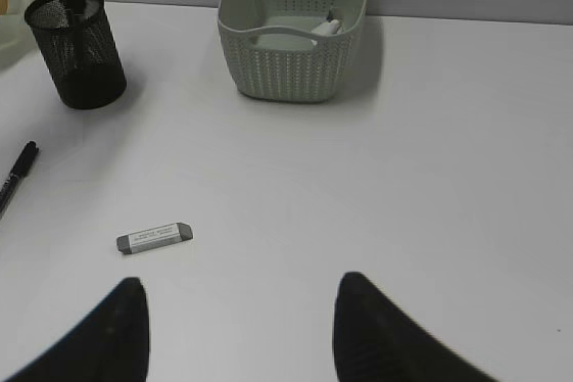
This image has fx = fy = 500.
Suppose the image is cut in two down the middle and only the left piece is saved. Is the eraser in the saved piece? Yes
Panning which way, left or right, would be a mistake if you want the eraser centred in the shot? Right
